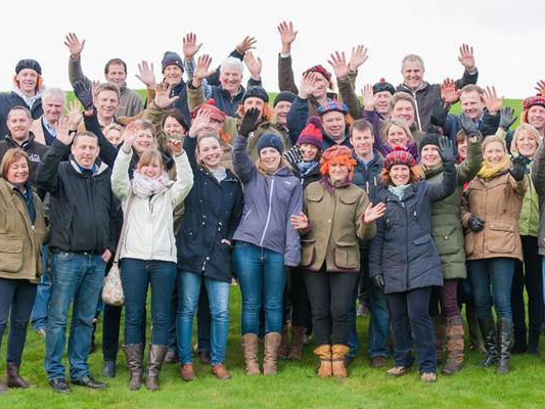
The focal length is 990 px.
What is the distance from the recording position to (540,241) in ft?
32.1

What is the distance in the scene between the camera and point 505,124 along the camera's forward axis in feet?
36.6

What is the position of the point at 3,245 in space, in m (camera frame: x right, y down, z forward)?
(-2.37, 0.37, 8.71)

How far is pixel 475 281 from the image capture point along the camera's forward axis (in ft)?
32.3

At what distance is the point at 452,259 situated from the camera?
9.63 metres

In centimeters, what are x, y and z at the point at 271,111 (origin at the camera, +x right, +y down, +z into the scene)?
(-1, -101, 1079)

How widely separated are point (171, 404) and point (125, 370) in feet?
4.08

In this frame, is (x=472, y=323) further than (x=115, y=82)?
No

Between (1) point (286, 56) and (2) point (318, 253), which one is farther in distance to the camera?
(1) point (286, 56)

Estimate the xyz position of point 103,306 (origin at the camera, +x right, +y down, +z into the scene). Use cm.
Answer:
(-187, 113, 1094)

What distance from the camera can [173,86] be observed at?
475 inches

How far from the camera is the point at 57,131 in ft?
28.5

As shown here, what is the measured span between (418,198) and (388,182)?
35 centimetres

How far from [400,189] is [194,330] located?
3229 mm

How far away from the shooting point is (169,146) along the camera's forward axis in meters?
9.39

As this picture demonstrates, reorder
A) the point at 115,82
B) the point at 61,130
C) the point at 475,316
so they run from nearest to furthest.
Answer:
the point at 61,130 < the point at 475,316 < the point at 115,82

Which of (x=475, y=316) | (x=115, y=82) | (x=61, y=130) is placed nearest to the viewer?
(x=61, y=130)

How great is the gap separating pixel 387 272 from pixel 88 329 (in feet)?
9.49

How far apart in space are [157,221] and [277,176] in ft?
4.29

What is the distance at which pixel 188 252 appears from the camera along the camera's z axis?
9.38 meters

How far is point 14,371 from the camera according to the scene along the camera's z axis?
30.0ft

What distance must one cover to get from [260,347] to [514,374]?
2777 mm
